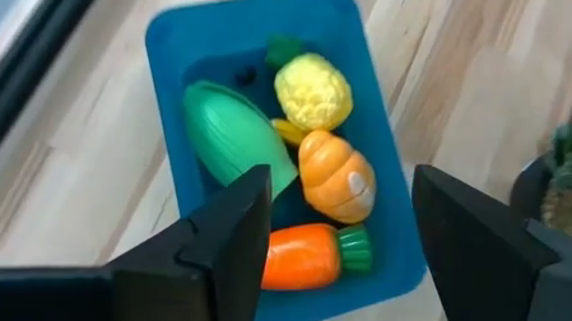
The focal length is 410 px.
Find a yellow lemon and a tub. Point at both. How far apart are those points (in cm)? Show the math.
Yellow lemon: pixel (312, 92), depth ~ 25.7 cm
Tub: pixel (247, 9), depth ~ 25.3 cm
Difference across the image ~ 6.4 cm
Depth difference = 25.7 - 25.3 = 0.4 cm
Distance = sqrt(difference across the image**2 + depth difference**2) = sqrt(6.4**2 + 0.4**2) = 6.4 cm
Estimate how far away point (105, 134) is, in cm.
27.5
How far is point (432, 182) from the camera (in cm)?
9.3
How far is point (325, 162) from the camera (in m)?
0.25
